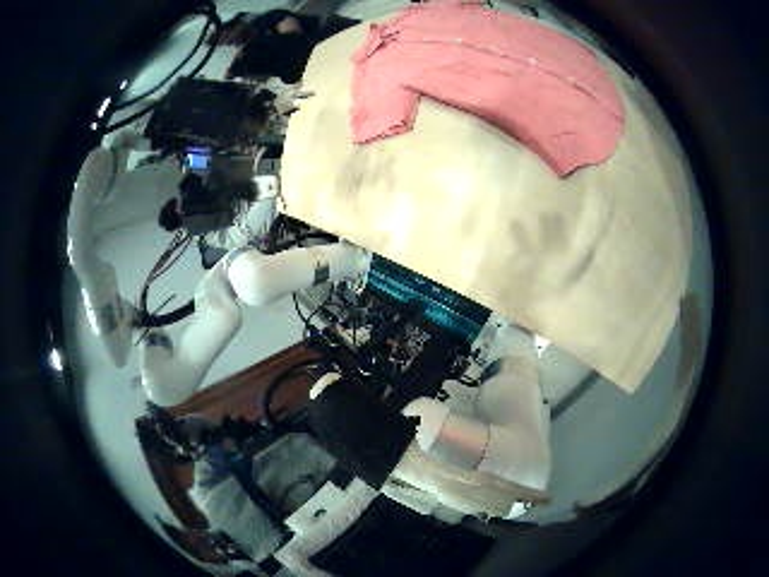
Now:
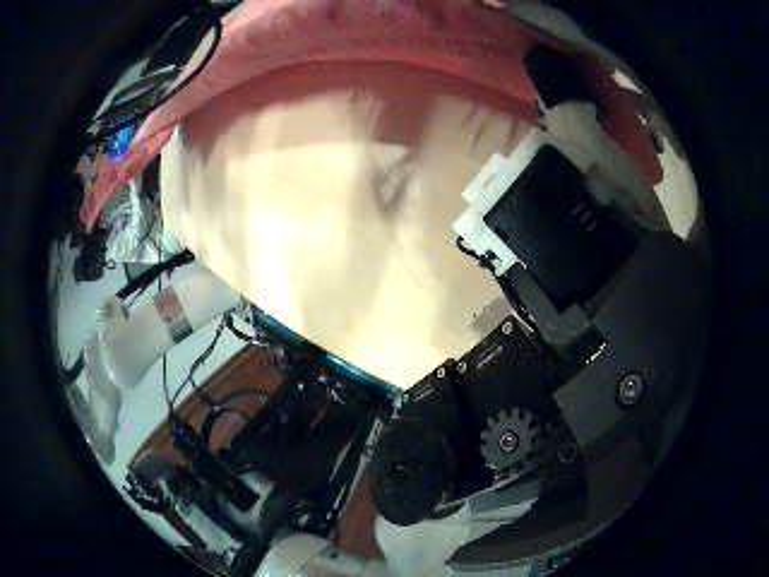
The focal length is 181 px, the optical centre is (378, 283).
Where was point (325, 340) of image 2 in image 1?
[447, 276]
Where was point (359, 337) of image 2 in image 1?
[472, 270]
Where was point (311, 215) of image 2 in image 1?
[458, 206]
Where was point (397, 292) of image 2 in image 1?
[496, 240]
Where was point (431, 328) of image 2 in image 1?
[510, 258]
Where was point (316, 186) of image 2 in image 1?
[462, 194]
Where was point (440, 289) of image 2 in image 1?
[514, 238]
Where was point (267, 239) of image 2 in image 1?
[425, 216]
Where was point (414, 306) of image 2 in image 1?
[503, 247]
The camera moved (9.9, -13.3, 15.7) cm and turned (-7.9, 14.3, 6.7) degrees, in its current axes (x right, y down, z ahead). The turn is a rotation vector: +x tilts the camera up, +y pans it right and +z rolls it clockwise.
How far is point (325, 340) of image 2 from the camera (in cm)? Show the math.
Same point in image 1: (447, 276)
Lens distortion: small
Corrected for the turn = (447, 276) rotated by (7.9, -14.3, -6.7) degrees = (397, 247)
Shift in y = 247 - 340 = -93 px
Pixels from centre = 247 - 283 = -36 px
Depth = (focal length * move down - pixels from centre * move ahead) / shift = (181 * (-13.3) - (-36) * 15.7) / (-93) = (-2407.3 - (-565.2)) / (-93) = -1842.1 / (-93) = 19.8 cm
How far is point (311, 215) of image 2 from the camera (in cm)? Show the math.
Same point in image 1: (458, 206)
Lens distortion: too large to triangulate
Depth by eye ~ 12.8 cm
